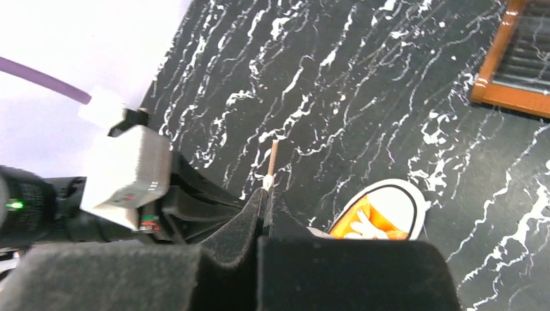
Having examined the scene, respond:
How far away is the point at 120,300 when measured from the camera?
1.17 inches

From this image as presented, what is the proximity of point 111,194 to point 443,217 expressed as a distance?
1.128ft

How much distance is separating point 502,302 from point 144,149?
1.238ft

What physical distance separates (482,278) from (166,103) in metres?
0.627

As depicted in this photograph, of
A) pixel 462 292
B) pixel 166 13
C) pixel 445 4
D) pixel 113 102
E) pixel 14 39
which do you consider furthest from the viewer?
pixel 166 13

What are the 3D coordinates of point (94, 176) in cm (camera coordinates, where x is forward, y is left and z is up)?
(18.8, 11.0, -1.3)

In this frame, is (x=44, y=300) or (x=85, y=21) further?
(x=85, y=21)

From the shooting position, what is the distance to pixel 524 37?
1.089ft

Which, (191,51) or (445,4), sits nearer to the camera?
(445,4)

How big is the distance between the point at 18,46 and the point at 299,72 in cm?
51.2

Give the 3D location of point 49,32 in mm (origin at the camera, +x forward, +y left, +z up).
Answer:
(579, 421, 230)

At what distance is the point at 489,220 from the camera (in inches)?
12.88

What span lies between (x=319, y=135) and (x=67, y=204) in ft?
1.061

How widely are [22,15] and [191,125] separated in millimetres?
339

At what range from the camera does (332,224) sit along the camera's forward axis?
1.399ft

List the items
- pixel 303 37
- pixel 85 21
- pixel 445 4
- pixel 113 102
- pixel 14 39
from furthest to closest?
pixel 85 21
pixel 14 39
pixel 303 37
pixel 445 4
pixel 113 102

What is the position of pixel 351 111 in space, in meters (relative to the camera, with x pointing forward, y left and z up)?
(0.434, -0.109, 0.063)

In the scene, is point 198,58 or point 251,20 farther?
point 198,58

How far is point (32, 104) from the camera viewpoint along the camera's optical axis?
0.628m

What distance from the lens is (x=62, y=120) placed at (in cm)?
68.3

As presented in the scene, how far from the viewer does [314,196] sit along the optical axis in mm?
448

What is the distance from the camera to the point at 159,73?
0.701 meters

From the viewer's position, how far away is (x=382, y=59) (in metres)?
0.419
